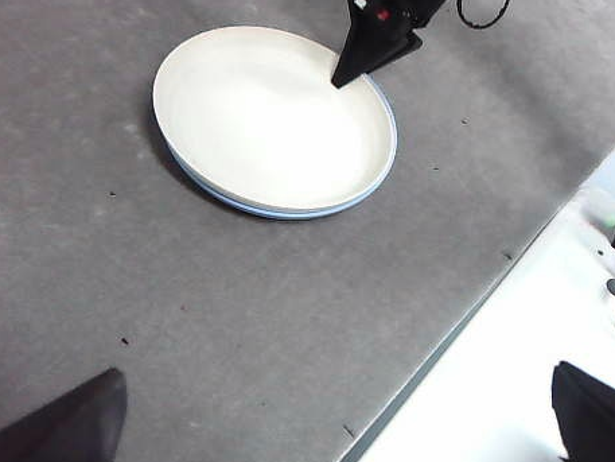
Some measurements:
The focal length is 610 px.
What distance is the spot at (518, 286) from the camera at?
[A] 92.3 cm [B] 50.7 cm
B
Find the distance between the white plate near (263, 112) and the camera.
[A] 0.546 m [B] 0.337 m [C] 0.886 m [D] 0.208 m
A
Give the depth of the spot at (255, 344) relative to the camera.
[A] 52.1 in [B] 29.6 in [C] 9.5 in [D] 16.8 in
D
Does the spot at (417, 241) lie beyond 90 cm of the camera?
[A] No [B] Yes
A
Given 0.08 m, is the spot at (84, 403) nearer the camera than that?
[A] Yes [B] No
B
